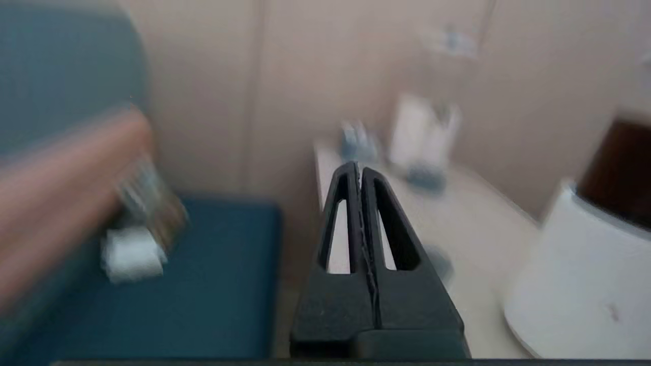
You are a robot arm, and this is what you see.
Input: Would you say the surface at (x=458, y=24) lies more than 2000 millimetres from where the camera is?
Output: no
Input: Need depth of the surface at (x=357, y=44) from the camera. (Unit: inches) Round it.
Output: roughly 47 inches
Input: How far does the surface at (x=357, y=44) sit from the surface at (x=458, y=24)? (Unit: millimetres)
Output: roughly 371 millimetres
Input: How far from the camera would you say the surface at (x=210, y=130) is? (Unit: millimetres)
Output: roughly 1290 millimetres
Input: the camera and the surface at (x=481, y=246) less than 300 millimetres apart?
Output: no
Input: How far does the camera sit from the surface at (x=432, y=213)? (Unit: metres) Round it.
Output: roughly 0.88 metres
